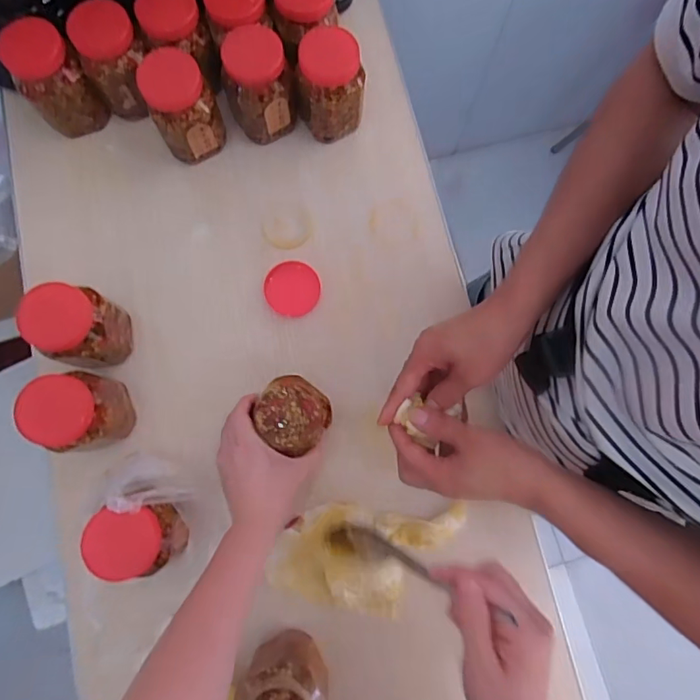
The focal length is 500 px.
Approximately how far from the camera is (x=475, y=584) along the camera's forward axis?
332mm

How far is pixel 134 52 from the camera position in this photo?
59.5 cm

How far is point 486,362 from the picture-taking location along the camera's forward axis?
403 millimetres

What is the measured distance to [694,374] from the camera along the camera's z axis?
287 millimetres

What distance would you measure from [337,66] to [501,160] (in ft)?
3.48

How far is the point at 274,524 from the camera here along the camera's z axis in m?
0.47

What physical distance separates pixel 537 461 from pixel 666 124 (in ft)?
0.86

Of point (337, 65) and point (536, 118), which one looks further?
point (536, 118)

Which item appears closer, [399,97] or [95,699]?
[95,699]

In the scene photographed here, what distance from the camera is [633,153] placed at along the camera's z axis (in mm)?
365

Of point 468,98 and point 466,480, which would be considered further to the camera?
point 468,98

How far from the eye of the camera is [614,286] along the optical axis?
0.35 meters

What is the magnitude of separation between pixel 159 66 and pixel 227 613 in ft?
1.87

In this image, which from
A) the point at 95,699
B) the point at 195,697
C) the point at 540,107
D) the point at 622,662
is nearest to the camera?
the point at 195,697

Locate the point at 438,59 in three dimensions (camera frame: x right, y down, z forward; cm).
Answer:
(23.5, -77.1, 132.4)

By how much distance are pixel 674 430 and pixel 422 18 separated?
1268 mm

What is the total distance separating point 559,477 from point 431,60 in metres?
1.28

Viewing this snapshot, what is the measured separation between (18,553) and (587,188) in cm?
97.8

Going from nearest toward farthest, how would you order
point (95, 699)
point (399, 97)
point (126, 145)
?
point (95, 699), point (126, 145), point (399, 97)

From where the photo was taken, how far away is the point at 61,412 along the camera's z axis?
49.5 cm

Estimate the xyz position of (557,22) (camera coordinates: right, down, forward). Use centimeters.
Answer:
(52.0, -81.8, 124.6)

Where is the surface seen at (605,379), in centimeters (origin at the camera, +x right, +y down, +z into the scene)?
(17.9, 2.1, 35.0)

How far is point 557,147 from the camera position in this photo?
150.2 cm
